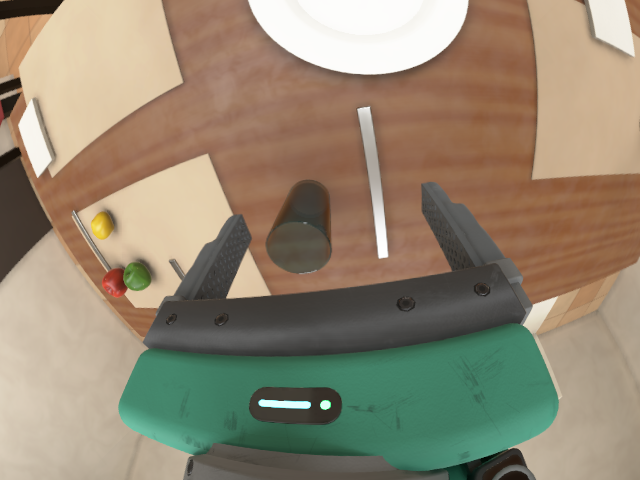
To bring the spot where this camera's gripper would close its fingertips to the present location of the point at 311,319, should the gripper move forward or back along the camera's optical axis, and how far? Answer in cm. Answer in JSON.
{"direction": "back", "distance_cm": 9.1}

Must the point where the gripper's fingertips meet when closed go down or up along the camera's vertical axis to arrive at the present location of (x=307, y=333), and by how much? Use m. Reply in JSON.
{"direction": "down", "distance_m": 0.040}

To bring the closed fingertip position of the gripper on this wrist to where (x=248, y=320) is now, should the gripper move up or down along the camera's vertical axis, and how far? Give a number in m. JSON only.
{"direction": "down", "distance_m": 0.039}

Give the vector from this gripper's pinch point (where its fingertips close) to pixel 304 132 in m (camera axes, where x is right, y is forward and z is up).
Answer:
(-0.026, 0.152, 0.121)

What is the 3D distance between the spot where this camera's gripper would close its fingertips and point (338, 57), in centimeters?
20.3

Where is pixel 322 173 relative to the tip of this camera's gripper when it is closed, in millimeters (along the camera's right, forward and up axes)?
(-3, 185, 73)

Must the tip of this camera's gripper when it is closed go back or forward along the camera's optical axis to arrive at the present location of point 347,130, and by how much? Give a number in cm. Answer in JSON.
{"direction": "forward", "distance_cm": 14.8}

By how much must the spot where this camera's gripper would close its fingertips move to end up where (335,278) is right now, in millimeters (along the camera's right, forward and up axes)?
(21, 299, -87)

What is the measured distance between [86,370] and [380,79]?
121.93 inches

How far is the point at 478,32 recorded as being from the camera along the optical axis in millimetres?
197

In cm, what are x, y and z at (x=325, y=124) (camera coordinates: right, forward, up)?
(0.7, 29.6, 14.6)

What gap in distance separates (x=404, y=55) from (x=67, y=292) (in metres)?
2.947

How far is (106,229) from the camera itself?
0.374 m

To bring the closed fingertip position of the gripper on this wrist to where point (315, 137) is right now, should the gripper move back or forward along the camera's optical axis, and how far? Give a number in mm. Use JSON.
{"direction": "forward", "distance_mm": 156}

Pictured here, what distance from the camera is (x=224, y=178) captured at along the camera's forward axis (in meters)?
0.347

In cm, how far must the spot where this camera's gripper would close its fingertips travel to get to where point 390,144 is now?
20.6

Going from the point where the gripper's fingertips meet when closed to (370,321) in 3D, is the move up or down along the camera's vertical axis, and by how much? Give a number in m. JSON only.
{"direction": "down", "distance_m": 0.036}

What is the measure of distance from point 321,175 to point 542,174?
368 millimetres

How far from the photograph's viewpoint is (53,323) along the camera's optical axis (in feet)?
4.227

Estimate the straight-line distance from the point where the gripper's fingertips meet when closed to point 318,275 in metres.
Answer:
0.308
